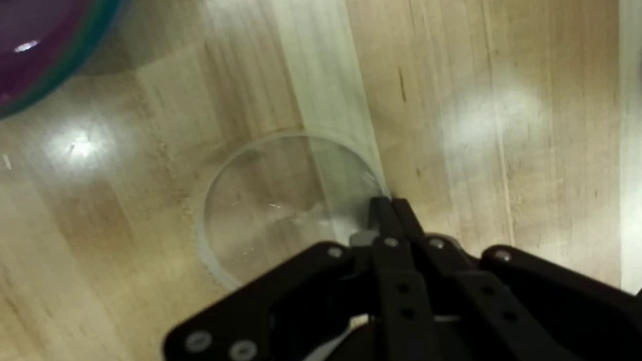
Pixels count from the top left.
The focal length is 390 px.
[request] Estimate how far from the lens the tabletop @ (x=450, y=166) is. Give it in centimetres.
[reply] 17.1
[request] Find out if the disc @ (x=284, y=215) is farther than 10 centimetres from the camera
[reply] yes
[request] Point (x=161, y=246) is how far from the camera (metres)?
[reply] 0.169
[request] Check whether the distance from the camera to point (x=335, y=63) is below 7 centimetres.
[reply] no
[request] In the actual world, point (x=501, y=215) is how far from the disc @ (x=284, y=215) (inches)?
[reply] 3.9
